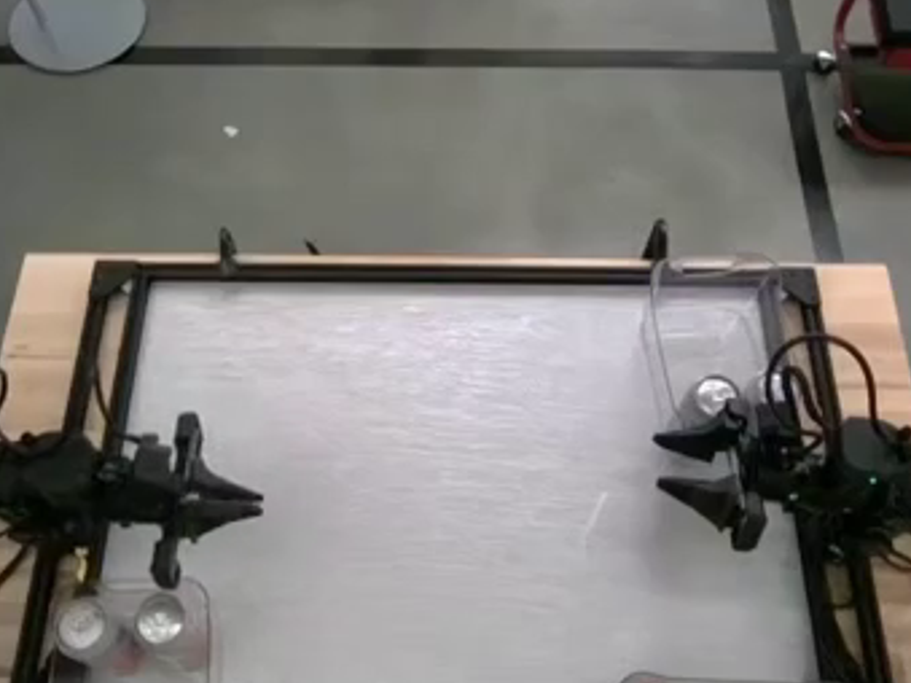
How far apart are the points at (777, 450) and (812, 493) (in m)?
0.08
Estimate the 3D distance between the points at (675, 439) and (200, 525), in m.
0.51
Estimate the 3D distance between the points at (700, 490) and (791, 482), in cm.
9.3
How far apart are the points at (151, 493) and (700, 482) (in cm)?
53.7
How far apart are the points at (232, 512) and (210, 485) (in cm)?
3.7
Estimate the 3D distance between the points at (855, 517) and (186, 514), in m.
0.70
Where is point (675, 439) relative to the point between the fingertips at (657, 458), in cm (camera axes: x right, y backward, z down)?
2.6, -2.1, -1.9
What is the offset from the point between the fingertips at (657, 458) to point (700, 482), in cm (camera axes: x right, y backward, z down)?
3.2, 4.1, 2.2
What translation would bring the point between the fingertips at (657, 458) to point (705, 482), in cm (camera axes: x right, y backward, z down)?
3.7, 4.2, 2.2
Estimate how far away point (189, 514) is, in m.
0.86
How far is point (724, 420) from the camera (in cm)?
90.3
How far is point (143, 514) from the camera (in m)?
0.85
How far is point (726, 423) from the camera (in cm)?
91.2
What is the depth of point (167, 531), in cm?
85.9
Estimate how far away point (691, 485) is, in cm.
85.3
